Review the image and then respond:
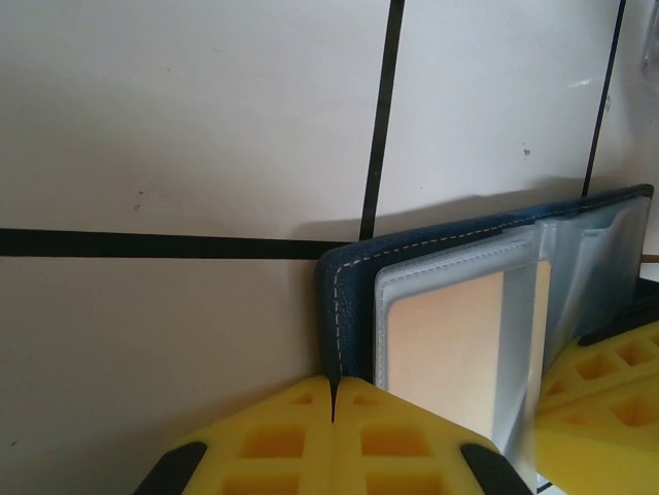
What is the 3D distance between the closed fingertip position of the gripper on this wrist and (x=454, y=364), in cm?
3.3

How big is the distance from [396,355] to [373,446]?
0.023m

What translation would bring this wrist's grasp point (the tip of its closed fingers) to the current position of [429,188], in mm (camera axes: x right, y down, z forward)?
(24, -50, 8)

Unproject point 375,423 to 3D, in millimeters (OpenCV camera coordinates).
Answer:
(8, 30, 70)

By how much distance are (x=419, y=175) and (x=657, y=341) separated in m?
0.099

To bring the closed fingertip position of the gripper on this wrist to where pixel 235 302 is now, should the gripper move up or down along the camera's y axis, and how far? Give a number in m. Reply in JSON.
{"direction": "up", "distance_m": 0.024}

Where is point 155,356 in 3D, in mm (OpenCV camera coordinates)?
(-30, 19, 72)

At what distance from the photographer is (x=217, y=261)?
2.95 inches

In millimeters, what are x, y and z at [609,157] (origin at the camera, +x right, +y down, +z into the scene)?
(107, -35, 153)

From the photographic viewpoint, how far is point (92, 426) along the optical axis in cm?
6.8

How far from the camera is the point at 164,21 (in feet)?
0.206

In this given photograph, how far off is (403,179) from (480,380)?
0.059 m

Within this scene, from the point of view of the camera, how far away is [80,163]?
0.198 feet

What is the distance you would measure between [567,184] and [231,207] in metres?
0.120

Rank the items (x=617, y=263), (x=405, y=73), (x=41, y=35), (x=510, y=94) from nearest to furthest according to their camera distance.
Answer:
(x=41, y=35), (x=405, y=73), (x=510, y=94), (x=617, y=263)

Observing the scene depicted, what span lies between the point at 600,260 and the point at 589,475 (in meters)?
0.072

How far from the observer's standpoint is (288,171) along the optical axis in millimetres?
80

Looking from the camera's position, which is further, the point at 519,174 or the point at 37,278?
the point at 519,174

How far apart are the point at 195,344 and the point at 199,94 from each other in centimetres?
4.4

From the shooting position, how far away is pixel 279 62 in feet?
0.244

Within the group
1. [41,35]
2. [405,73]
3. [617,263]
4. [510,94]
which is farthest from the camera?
[617,263]

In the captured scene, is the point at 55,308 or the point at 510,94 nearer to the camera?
the point at 55,308

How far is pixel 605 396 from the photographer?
0.378ft

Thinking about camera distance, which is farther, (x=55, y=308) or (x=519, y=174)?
(x=519, y=174)

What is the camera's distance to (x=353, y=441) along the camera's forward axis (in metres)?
0.064

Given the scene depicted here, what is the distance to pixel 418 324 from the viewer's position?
3.65 inches

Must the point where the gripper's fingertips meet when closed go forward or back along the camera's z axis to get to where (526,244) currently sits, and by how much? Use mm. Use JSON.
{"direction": "forward", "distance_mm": 18}
